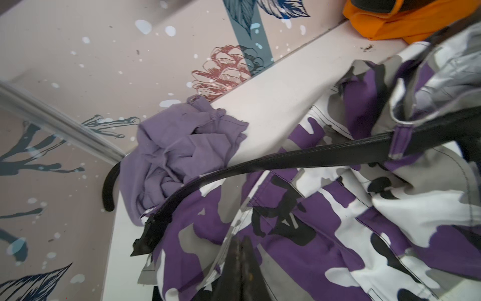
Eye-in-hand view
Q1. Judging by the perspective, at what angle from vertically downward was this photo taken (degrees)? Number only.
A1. 39

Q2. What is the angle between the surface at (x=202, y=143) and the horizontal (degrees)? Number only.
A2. 36

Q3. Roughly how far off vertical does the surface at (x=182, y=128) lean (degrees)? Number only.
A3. 57

